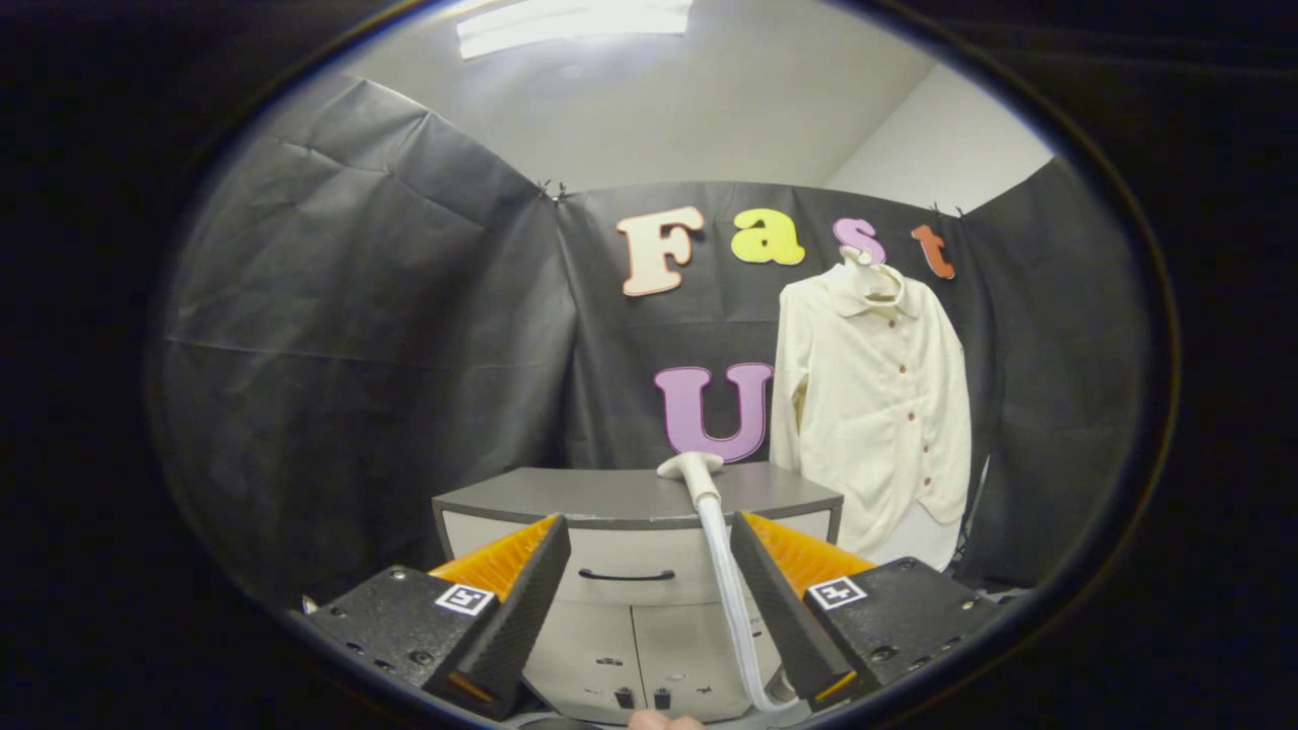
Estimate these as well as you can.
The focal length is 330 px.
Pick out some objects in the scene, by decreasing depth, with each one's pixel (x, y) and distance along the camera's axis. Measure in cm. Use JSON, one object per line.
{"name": "yellow letter a", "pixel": [767, 234], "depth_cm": 93.9}
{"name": "purple letter s", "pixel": [851, 232], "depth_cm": 92.6}
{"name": "purple letter U", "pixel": [681, 388], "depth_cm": 90.7}
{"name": "white clothes hanger", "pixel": [872, 279], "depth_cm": 55.7}
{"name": "cream button shirt", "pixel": [870, 394], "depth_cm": 49.2}

